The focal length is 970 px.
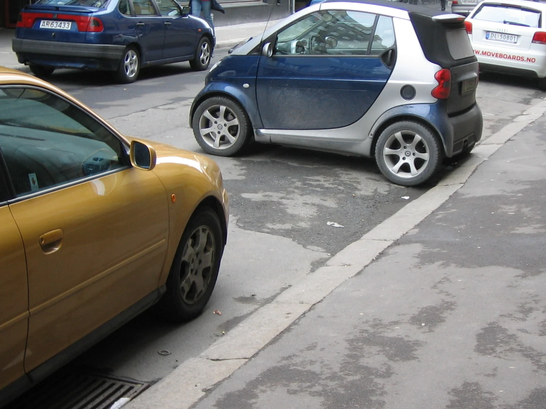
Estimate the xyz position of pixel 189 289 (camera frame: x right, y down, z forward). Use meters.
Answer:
(-0.48, 0.49, 5.61)

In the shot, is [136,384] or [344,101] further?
[344,101]

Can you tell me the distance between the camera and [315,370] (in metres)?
4.82

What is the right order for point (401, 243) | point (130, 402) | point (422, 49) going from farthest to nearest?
point (422, 49) → point (401, 243) → point (130, 402)

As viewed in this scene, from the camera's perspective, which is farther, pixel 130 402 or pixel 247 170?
pixel 247 170

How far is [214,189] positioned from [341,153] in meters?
4.98

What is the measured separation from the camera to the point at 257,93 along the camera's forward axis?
9896 millimetres

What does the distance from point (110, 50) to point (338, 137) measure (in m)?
6.77

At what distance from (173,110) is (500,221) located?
6459 millimetres

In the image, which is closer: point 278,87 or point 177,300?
point 177,300

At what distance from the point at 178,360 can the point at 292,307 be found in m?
0.94

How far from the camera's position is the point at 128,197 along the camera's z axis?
475 centimetres

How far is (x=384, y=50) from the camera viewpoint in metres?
9.35

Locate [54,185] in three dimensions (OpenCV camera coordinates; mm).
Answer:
(-956, -81, 4321)

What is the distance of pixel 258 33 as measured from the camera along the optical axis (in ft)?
96.5

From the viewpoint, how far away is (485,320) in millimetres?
5461

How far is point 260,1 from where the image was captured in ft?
111

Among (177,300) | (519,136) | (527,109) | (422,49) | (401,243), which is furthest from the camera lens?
(527,109)

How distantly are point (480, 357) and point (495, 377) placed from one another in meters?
0.27

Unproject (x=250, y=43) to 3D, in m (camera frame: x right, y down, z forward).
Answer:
(-0.23, -1.66, 10.08)

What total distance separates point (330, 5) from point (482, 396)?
19.7ft

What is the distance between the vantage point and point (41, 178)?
4268mm

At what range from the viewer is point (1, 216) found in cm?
385
